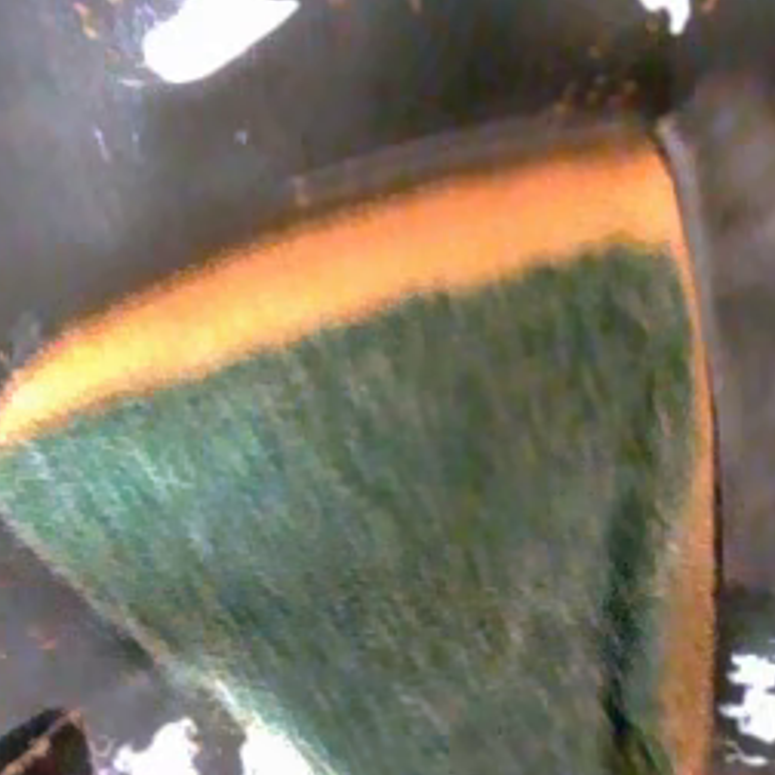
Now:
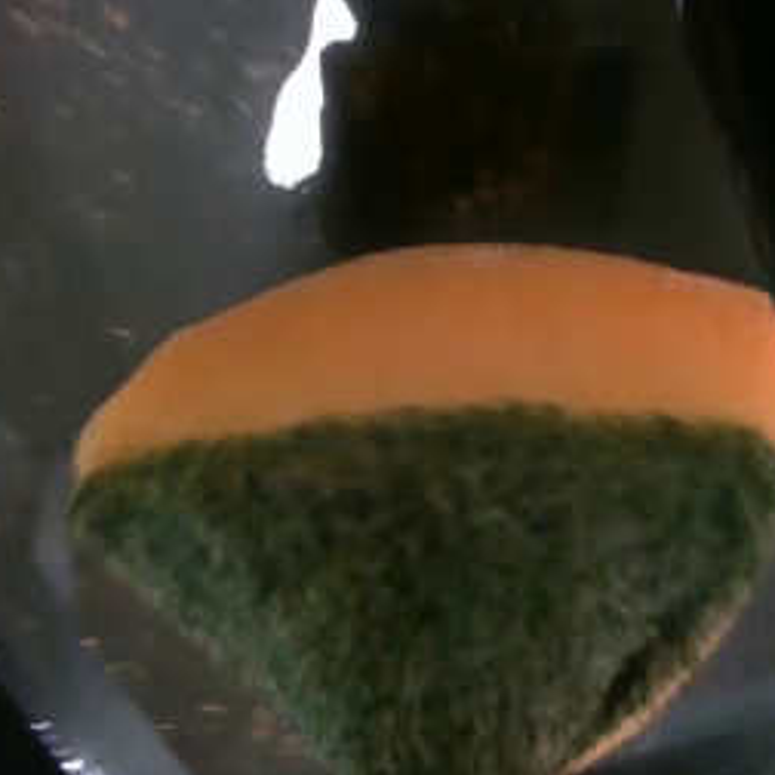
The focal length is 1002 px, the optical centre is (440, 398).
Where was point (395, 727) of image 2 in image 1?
on the gripper
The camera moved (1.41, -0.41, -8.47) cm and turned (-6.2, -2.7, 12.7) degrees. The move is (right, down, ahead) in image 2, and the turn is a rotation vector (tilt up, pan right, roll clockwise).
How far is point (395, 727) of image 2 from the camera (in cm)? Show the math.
In image 1: it moves with the camera, so can't triangulate
Depth ≈ 7.1 cm
